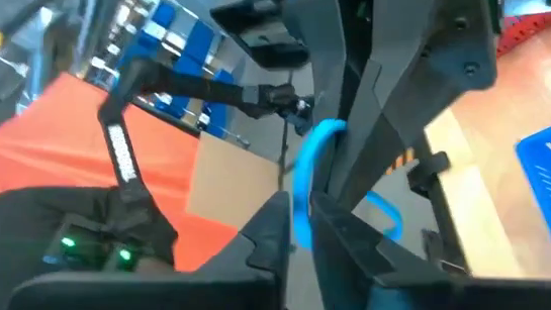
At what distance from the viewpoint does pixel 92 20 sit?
379.6cm

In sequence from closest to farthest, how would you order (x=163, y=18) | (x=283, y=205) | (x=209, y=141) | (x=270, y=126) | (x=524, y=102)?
(x=283, y=205)
(x=524, y=102)
(x=209, y=141)
(x=270, y=126)
(x=163, y=18)

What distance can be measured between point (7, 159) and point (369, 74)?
1.916 meters

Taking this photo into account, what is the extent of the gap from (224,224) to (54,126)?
1105 mm

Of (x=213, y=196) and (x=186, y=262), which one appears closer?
(x=186, y=262)

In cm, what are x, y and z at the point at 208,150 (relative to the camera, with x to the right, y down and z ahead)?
(-49.1, -3.0, 240.3)

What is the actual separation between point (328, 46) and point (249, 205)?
217.8 centimetres

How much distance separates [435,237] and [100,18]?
14.604ft

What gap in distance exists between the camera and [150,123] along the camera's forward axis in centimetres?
224.0

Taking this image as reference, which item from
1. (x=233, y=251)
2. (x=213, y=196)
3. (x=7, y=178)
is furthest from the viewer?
(x=213, y=196)

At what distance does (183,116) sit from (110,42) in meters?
1.003

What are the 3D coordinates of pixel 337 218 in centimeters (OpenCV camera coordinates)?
(1.6, 1.6, 8.4)

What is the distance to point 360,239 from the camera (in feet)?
0.238

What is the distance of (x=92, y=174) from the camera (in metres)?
1.688

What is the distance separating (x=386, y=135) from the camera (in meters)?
0.115

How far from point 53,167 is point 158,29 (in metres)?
2.439

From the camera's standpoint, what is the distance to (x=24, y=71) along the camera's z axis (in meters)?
3.931

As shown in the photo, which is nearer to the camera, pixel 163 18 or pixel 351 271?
pixel 351 271

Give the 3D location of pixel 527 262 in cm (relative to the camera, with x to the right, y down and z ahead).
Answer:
(22.3, 9.5, 29.2)

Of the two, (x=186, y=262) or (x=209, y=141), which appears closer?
(x=186, y=262)

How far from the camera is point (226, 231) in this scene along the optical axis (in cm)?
201.0

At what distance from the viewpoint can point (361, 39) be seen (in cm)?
13.0

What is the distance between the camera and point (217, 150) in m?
2.468
